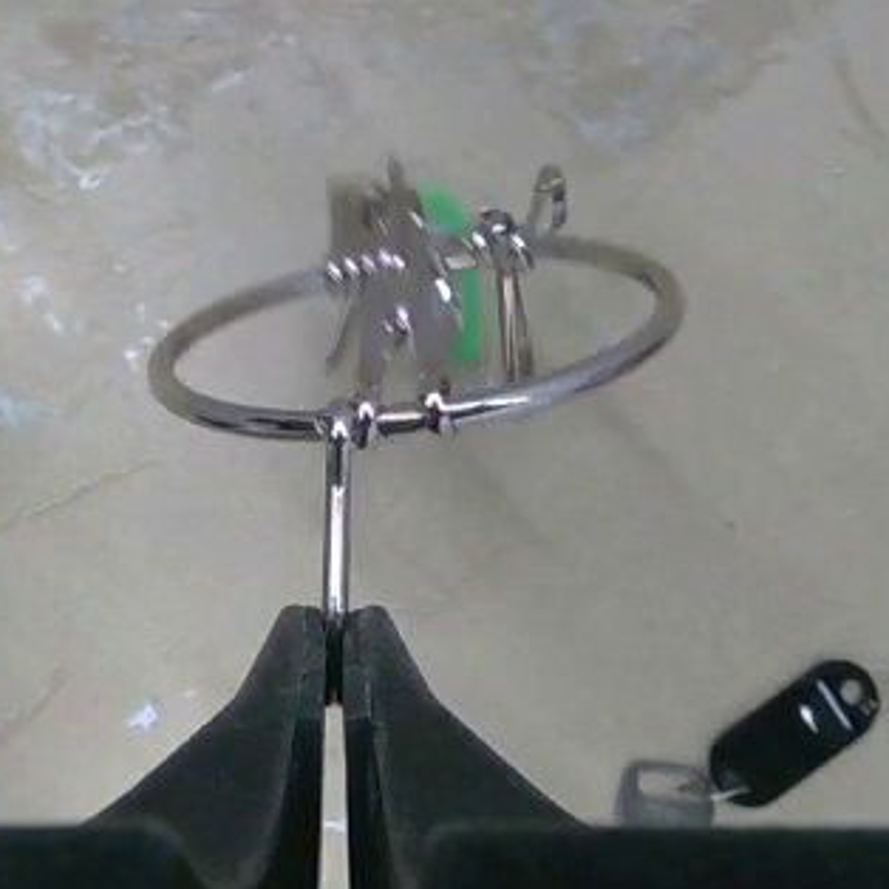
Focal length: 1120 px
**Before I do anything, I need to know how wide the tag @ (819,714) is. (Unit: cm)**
2.1 cm.

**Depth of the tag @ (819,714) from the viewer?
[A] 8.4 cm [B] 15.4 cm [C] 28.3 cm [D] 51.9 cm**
C

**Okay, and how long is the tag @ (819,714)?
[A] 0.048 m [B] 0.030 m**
A

